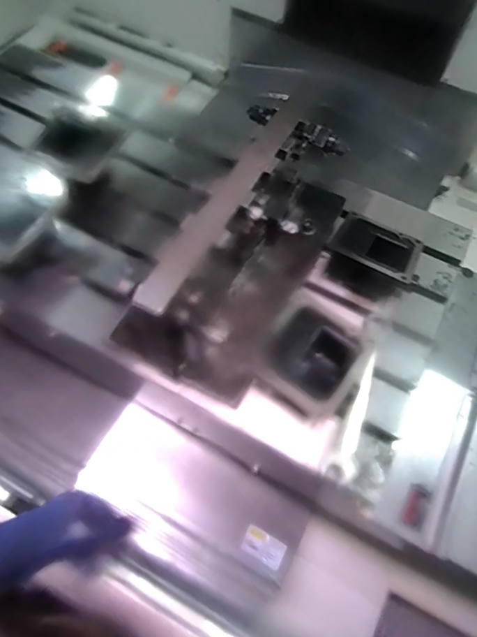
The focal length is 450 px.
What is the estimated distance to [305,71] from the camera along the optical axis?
5.409 feet

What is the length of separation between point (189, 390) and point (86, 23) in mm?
1866

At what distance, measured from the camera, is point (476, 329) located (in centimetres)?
92.6

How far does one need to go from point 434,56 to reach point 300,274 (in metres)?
1.12

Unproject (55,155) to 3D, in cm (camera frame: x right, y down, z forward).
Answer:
(-38.5, -34.3, 94.5)

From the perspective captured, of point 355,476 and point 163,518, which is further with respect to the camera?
point 163,518

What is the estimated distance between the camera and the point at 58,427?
104.8 centimetres

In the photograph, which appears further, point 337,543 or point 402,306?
point 337,543

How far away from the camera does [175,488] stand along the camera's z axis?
1.02 meters

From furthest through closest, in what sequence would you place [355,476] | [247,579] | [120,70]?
1. [120,70]
2. [247,579]
3. [355,476]

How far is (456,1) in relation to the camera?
4.364 feet

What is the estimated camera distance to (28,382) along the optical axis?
1049 mm

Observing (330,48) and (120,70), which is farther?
(120,70)

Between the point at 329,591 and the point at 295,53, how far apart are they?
5.736ft

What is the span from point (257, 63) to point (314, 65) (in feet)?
0.71

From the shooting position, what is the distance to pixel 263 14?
159.9cm

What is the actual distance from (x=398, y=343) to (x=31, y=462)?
86.0 cm

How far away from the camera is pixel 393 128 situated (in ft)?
5.35

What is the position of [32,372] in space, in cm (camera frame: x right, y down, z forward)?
(-48.0, 12.6, 104.6)

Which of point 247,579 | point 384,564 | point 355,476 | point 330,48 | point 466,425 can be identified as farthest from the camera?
point 330,48

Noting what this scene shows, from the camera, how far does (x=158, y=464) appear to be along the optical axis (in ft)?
3.36

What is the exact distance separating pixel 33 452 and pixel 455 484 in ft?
2.95

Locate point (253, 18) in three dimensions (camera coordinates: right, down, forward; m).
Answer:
(0.054, -1.076, 1.613)
